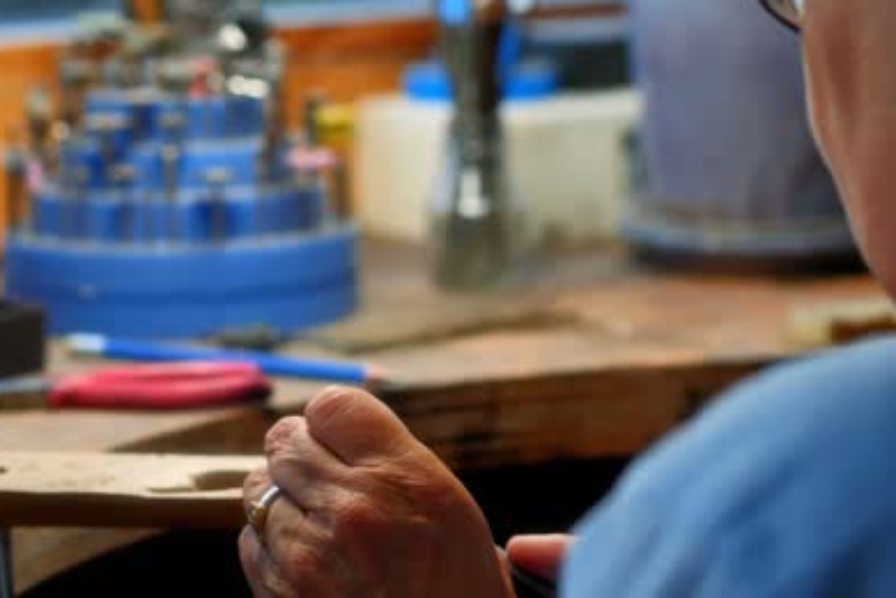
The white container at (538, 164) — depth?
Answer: 1.59 meters
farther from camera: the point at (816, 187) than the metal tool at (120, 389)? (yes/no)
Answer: yes
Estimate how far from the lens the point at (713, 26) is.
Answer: 1.45 meters
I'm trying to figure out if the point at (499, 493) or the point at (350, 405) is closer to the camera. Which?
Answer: the point at (350, 405)
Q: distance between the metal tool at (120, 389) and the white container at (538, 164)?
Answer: 0.41 meters
